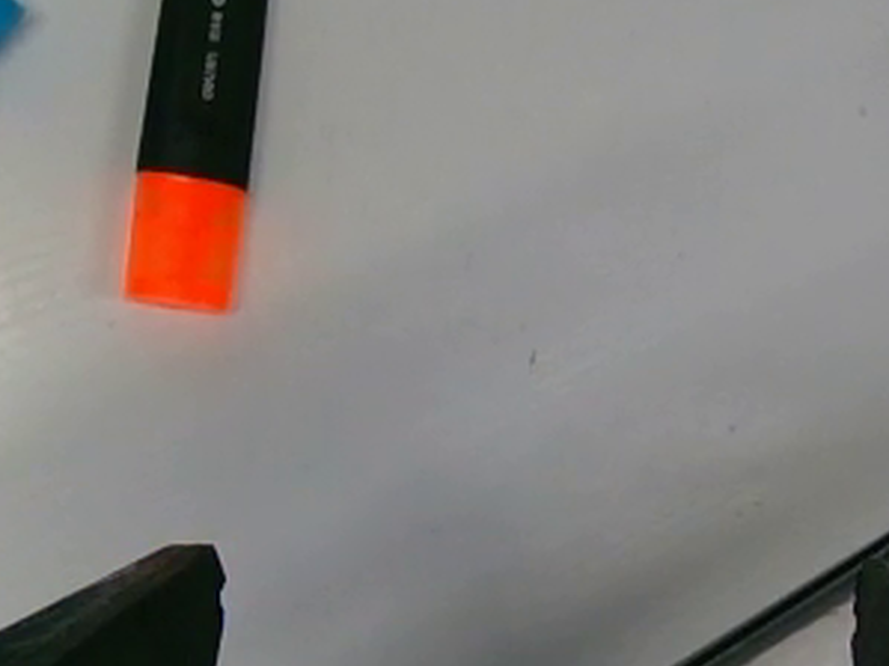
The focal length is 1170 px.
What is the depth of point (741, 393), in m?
0.379
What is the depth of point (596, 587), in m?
0.362
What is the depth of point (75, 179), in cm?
29.2
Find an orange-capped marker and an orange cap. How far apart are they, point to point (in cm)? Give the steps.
Orange-capped marker: at (209, 46), depth: about 29.0 cm
Orange cap: at (182, 248), depth: about 28.9 cm
Gap across the image: about 5.1 cm
Depth gap = 29.0 - 28.9 = 0.1 cm
Distance = sqrt(gap across the image^2 + depth gap^2) = sqrt(5.1^2 + 0.1^2) = 5.1 cm
